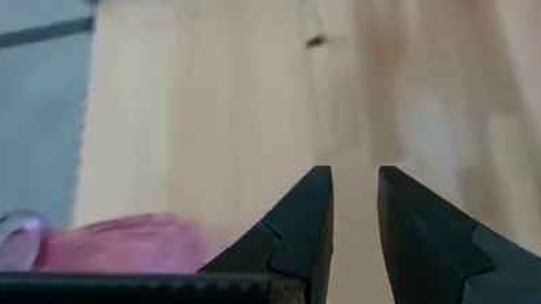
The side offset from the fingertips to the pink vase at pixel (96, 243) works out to 12.9 cm to the left.
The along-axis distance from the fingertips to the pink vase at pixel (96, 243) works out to 10.1 cm.
